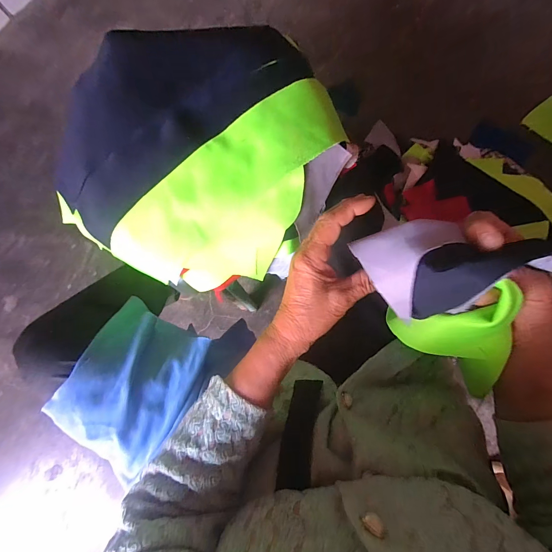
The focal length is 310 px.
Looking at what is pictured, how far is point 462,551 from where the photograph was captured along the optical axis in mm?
188

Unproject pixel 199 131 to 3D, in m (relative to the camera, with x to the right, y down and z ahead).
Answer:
(-0.091, -0.172, 0.369)

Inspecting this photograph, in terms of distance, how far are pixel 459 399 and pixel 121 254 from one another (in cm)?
44.4

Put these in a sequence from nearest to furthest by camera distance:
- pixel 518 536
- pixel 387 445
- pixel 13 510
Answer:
pixel 518 536 < pixel 387 445 < pixel 13 510

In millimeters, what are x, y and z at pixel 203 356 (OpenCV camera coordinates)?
(-93, 103, 397)

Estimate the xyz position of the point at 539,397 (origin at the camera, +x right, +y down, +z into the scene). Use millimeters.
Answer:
(230, 106, 271)

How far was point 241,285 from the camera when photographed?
0.576 m

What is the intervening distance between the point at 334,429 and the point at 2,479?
0.941 m

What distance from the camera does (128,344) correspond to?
408mm

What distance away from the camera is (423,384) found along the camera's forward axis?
348 mm

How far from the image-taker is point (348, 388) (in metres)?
0.328

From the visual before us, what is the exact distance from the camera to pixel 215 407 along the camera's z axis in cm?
28.9

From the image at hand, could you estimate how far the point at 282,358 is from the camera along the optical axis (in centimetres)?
28.4

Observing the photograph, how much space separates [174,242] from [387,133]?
62.1 centimetres

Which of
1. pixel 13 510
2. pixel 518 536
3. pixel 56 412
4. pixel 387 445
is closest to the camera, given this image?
pixel 518 536

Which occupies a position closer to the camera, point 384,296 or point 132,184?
point 384,296

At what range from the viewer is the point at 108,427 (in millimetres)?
365

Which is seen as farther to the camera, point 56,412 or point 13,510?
point 13,510

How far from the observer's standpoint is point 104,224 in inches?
15.11

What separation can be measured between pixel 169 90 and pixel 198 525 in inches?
17.56

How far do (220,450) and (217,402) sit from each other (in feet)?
0.131

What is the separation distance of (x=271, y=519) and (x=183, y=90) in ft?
1.442

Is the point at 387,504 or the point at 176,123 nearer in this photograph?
the point at 387,504
